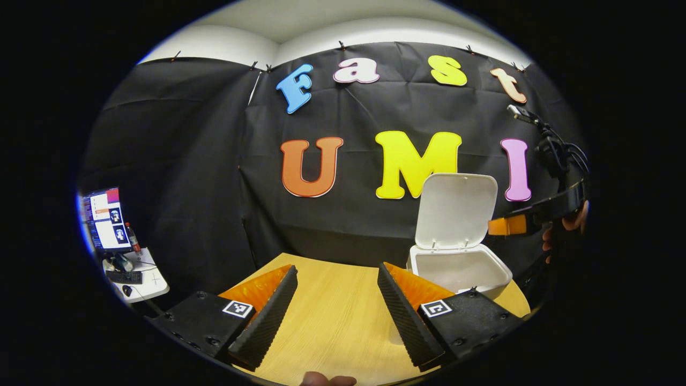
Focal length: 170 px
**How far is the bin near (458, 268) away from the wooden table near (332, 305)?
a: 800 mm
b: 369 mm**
b: 369 mm

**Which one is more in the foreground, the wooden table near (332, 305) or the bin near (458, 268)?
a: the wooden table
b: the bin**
b: the bin

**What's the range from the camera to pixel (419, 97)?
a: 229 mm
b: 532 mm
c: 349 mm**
b: 532 mm

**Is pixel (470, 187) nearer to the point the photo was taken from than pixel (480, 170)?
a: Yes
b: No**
a: Yes

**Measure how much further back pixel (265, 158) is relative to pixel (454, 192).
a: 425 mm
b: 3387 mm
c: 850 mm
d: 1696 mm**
a: 425 mm

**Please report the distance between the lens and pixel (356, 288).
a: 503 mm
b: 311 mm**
a: 503 mm

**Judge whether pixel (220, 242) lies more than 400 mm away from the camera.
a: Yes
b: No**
a: Yes

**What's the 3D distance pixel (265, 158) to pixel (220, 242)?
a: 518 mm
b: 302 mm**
a: 518 mm

